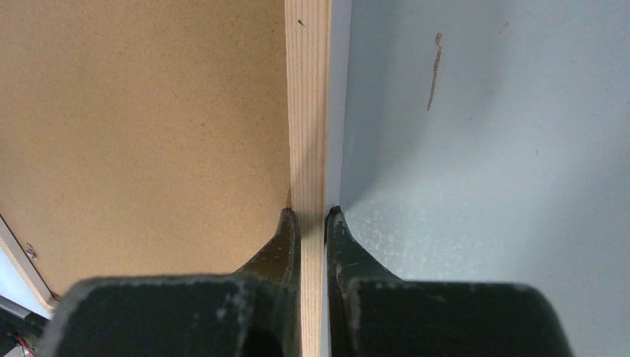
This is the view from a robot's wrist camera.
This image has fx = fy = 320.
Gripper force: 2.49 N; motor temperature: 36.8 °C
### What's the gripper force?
2.49 N

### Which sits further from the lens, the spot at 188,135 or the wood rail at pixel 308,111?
the spot at 188,135

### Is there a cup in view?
No, there isn't.

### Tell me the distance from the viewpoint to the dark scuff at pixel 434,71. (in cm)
11.1 centimetres

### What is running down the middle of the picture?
It is a long, pale wooden strip.

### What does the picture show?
A black two-fingered gripper is closed around a pale wooden strip, with a brown panel on the left and a scuffed pale blue-grey surface on the right.

